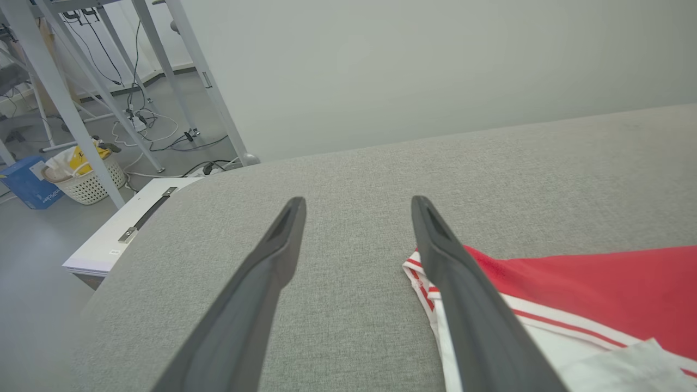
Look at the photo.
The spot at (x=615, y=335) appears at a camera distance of 16 cm.
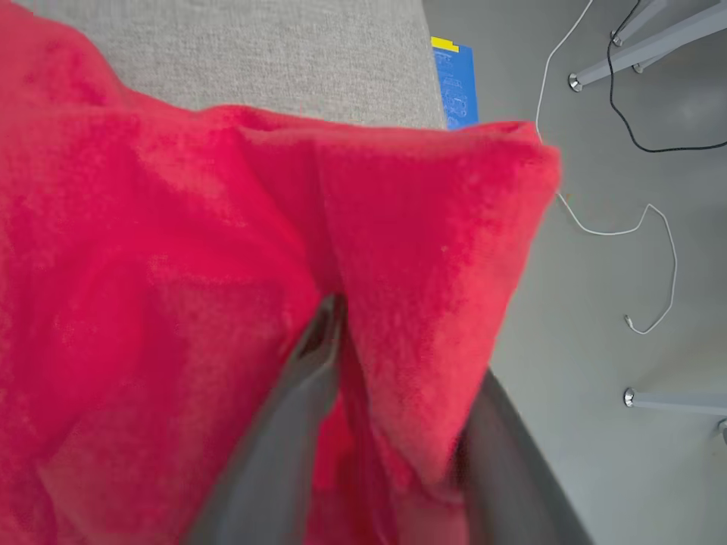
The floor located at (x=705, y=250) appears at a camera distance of 113 cm.
